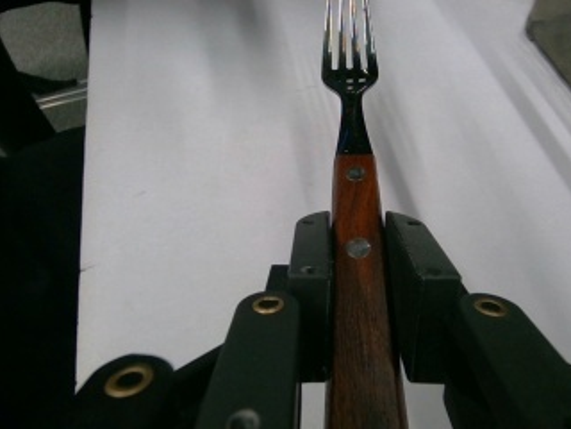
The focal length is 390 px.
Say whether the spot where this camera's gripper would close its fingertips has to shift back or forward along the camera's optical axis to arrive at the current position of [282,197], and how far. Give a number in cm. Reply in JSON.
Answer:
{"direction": "forward", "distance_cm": 7.9}

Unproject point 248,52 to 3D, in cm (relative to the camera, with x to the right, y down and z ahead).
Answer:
(-2.2, -10.1, 24.4)

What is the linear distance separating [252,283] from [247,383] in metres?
0.122

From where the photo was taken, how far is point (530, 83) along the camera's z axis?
0.197m

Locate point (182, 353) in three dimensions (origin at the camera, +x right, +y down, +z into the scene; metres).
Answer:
(-0.042, 0.057, 0.164)

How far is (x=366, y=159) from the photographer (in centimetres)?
11.5

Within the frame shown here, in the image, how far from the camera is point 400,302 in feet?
0.255

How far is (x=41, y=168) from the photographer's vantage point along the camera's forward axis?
11.84 inches

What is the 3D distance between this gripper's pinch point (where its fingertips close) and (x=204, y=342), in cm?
8.6

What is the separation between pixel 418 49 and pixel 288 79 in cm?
7.9

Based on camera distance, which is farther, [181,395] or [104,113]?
[104,113]

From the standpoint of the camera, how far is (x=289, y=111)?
0.216 m

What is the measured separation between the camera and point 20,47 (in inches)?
47.95

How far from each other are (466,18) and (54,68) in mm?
1223

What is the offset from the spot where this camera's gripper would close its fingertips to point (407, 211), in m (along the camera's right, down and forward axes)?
(0.039, -0.010, 0.064)

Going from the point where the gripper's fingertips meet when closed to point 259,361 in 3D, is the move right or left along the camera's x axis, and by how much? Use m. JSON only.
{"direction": "left", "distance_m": 0.022}

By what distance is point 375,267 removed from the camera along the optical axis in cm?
8.5

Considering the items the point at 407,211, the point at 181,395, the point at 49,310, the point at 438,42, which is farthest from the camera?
the point at 49,310

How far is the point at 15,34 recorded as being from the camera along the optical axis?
1257 millimetres

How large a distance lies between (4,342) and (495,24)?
352mm

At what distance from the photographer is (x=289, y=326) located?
62 mm

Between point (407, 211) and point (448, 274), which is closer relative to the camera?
point (448, 274)

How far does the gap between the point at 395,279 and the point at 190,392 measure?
0.046 meters

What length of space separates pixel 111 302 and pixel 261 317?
0.454 ft

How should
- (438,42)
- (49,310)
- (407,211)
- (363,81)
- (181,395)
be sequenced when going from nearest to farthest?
(181,395), (363,81), (407,211), (438,42), (49,310)

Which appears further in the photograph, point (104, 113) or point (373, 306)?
point (104, 113)

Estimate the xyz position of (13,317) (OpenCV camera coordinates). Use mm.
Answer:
(-168, 64, 253)
